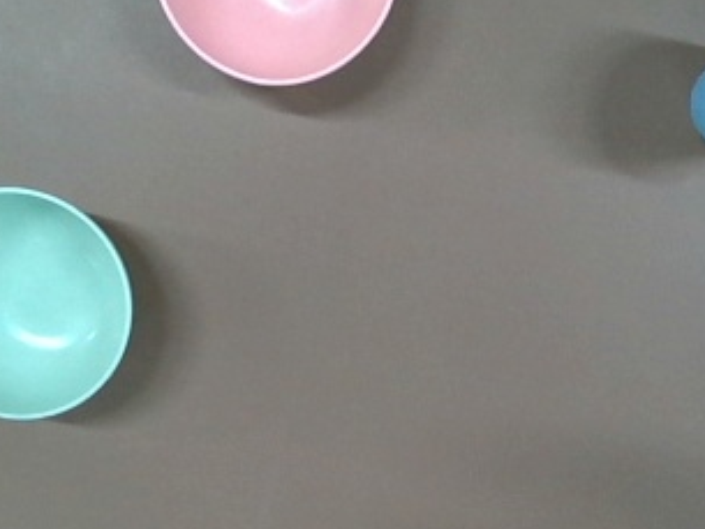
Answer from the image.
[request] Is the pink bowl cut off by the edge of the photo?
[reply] Yes, the top of it is out of frame.
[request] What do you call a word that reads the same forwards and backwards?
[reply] It's called a palindrome, like "level".
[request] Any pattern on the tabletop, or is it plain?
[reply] It's a plain grey-brown surface with no obvious pattern.
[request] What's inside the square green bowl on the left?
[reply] It's round, and it looks empty.
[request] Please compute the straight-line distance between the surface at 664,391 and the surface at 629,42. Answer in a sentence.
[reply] The distance separating the surface at 664,391 and the surface at 629,42 is roughly 21.7 centimeters.
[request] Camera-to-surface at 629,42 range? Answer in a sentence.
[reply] The camera sees the surface at 629,42 at a depth of 54.5 centimeters.
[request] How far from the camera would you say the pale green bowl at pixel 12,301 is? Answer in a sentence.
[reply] The pale green bowl at pixel 12,301 has a depth from the camera of 55.9 centimeters.
